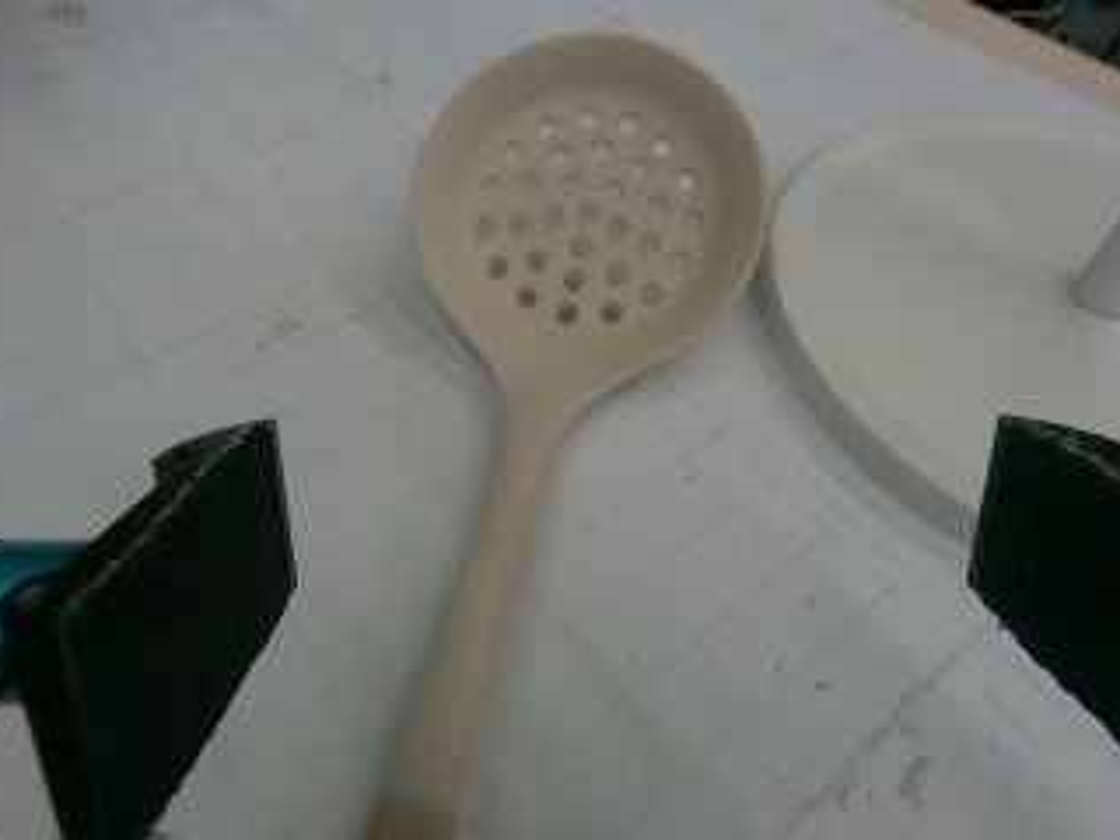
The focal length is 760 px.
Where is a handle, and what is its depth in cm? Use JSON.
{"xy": [460, 638], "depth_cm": 17.2}
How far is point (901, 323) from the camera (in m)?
0.224
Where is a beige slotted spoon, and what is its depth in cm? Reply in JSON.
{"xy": [589, 194], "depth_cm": 22.8}
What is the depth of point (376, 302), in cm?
23.8
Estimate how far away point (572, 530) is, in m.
0.192
